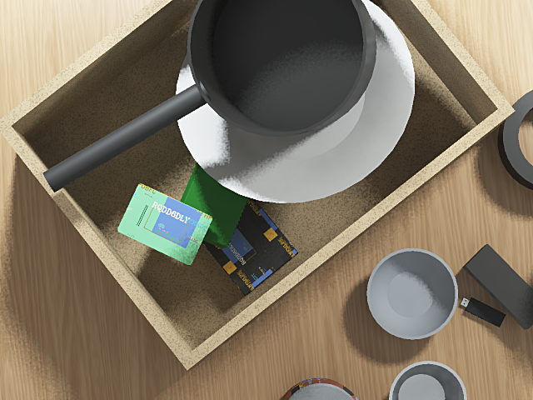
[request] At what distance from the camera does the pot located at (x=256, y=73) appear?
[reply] 1.89 metres.
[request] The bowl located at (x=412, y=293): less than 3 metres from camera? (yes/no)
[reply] Yes.
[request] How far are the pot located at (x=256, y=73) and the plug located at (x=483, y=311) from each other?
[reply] 0.35 metres.
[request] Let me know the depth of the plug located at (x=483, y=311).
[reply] 2.00 metres.
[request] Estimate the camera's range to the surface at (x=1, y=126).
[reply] 1.85 metres.
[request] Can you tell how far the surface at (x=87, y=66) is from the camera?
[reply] 1.86 metres.
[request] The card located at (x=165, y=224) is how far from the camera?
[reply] 1.94 metres.
